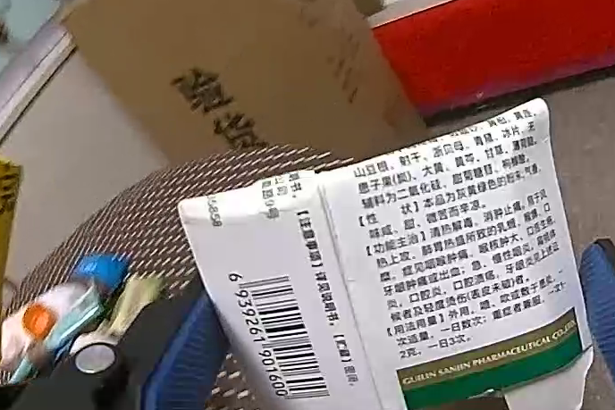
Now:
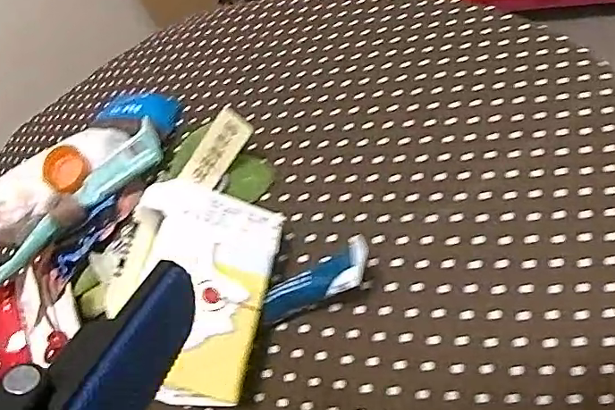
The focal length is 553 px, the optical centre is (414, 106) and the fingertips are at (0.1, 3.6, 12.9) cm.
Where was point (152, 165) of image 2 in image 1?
[97, 316]
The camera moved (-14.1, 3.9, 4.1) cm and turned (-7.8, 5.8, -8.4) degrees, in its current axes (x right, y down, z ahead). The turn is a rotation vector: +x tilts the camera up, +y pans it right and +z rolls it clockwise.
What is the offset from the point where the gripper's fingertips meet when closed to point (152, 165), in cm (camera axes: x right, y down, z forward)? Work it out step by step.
Same point in image 1: (97, 316)
Lens distortion: too large to triangulate
Depth by eye ≈ 29.6 cm
Right of the camera ≈ -15.3 cm
Down from the camera ≈ 3.5 cm
From the fingertips = (right, down, depth) - fingertips = (-15.3, 3.5, 29.6) - (0.1, 3.6, 12.9) = (-15.4, -0.1, 16.7) cm
Would closing now pinch that exact spot? no
